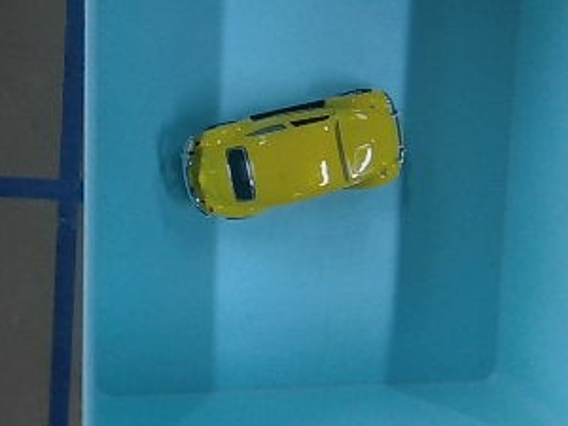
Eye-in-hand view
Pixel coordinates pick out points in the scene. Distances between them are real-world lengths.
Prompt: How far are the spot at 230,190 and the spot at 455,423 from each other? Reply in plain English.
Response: 15.6cm

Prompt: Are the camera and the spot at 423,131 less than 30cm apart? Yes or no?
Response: No.

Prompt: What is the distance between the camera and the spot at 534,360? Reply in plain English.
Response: Approximately 45.4cm.

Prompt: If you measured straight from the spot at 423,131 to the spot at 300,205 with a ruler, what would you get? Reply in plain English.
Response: They're about 7.5cm apart.

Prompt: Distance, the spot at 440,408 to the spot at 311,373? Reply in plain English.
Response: I get 6.7cm.

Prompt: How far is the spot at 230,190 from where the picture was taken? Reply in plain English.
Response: Its depth is about 40.3cm.

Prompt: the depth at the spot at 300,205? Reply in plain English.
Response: Its depth is about 45.5cm.

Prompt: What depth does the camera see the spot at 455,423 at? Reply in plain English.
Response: About 43.3cm from the camera.

